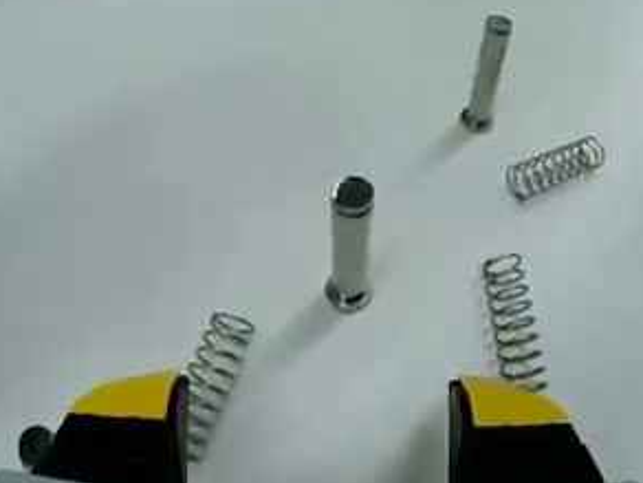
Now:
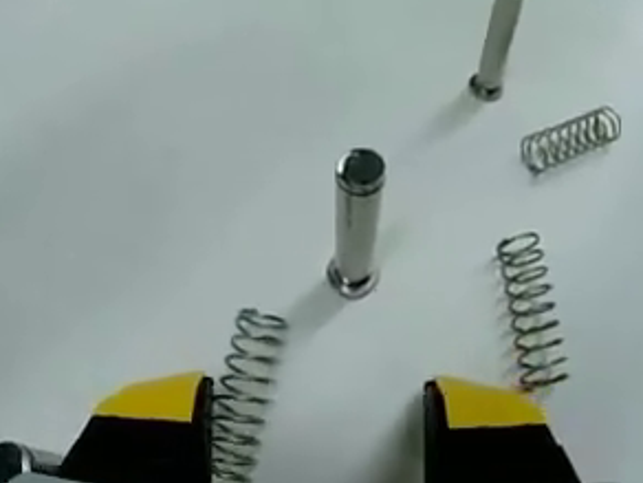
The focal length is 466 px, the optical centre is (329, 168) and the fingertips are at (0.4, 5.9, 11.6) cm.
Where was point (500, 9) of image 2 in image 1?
[488, 48]
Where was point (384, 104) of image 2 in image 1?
[378, 135]
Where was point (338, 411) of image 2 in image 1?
[334, 416]
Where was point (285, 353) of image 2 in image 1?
[285, 362]
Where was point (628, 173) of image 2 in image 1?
[613, 199]
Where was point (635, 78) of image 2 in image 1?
[621, 108]
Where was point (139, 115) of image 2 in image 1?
[147, 141]
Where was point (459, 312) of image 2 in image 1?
[449, 325]
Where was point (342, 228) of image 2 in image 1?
[337, 248]
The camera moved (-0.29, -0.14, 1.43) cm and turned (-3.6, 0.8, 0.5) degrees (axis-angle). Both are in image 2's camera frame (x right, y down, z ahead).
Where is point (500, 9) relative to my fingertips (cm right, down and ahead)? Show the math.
In image 1: (488, 48)
Lens distortion: too large to triangulate
Depth ≈ 16.9 cm
Right of the camera ≈ 6.8 cm
Down from the camera ≈ -6.3 cm
Offset = (right, down, depth) - fingertips = (6.8, -6.3, 16.9) - (0.4, 5.9, 11.6) = (6.4, -12.2, 5.3) cm
Between the fingers? no
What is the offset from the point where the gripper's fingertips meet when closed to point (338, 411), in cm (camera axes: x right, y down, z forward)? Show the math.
In image 1: (334, 416)
Lens distortion: significant, but it mostly cancels in the depth
With the camera's turn undone = (334, 416) rotated by (3.6, -0.8, -0.5) degrees = (329, 380)
Parallax in y = 380 - 411 = -31 px
Pixels from centre = 380 - 168 = 212 px
Depth = (focal length × move down - pixels from centre × move ahead) / parallax = (466 × (-0.14) - 212 × 1.43) / (-31) = (-65.24 - 303.16) / (-31) = -368.4 / (-31) = 11.9 cm
Right of the camera ≈ 0.3 cm
Down from the camera ≈ 6.8 cm
Offset = (right, down, depth) - fingertips = (0.3, 6.8, 11.9) - (0.4, 5.9, 11.6) = (-0.1, 0.9, 0.3) cm
Between the fingers? yes
